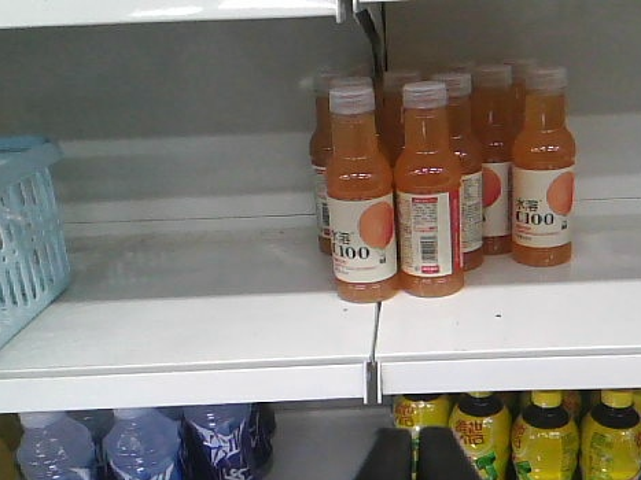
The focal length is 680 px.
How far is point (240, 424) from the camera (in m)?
0.783
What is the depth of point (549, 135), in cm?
67.0
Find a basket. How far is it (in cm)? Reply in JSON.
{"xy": [24, 268], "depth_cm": 62.9}
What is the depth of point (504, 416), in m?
0.702
